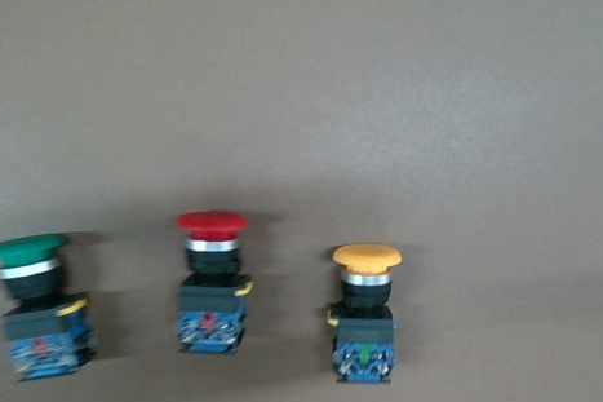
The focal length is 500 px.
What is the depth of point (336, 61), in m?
0.288
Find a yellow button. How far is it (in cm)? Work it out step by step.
Location: (360, 259)
Endpoints: (333, 259), (400, 259)
Apparent size = 400 − 333 = 67 px
True size ≈ 3.9 cm
Depth = focal length × true size / apparent size = 500 × 3.9 / 67 = 29.1 cm
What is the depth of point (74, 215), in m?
0.296
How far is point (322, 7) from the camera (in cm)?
28.2
